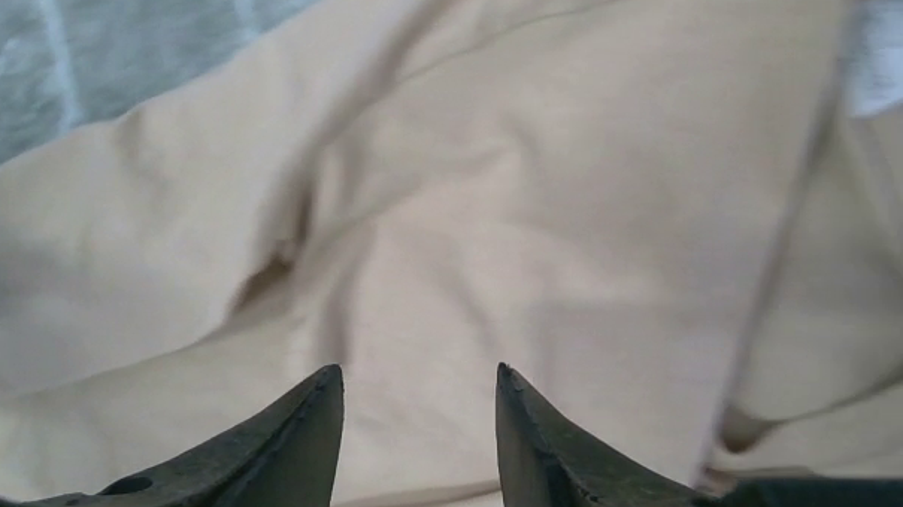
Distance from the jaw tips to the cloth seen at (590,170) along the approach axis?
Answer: 8.6 cm.
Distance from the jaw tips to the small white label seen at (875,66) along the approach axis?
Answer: 8.0 cm.
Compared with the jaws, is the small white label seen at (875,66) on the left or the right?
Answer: Right.
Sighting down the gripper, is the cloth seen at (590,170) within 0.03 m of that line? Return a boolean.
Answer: False
